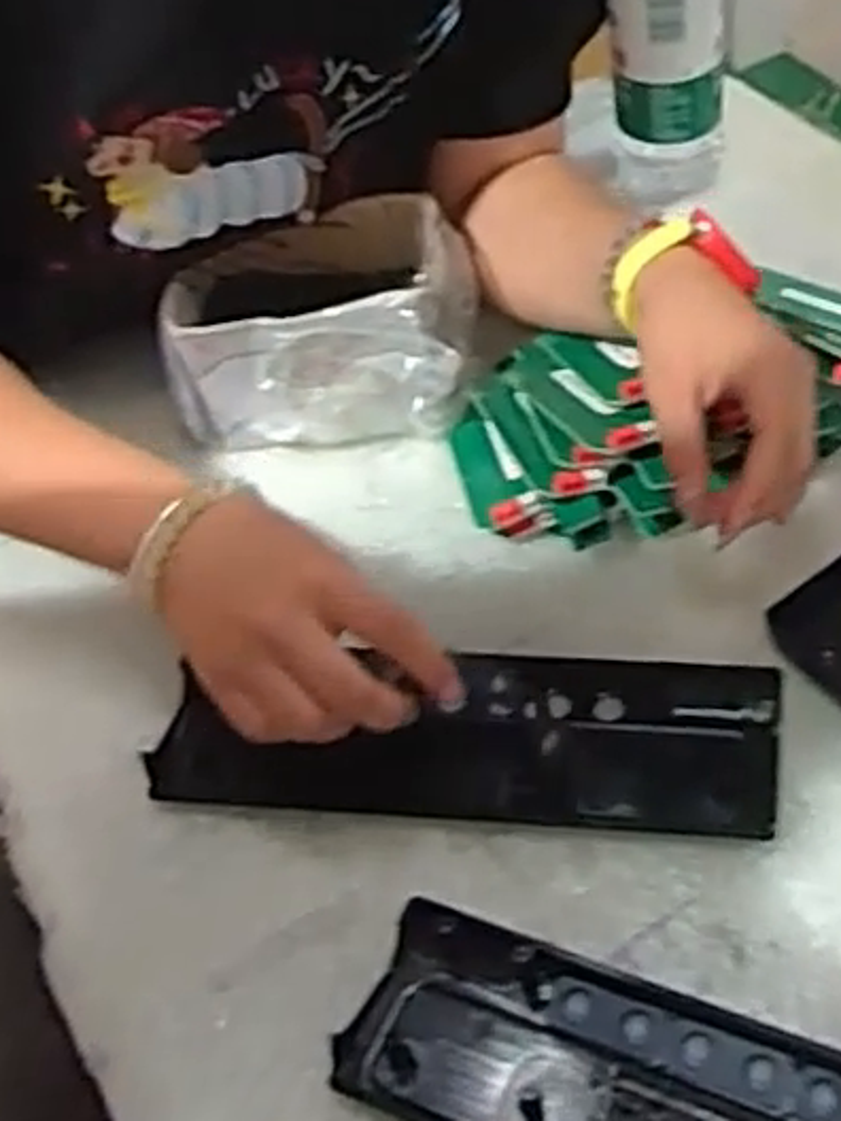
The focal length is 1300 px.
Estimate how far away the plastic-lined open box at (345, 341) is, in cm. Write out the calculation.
Edges: (157, 323), (476, 323)
Physical size ≈ 15.7 cm
Size in the image = 476 - 157 = 319 px
Distance from the camera = focal length · physical size / size in the image = 1300 · 15.7 / 319 = 64.0 cm
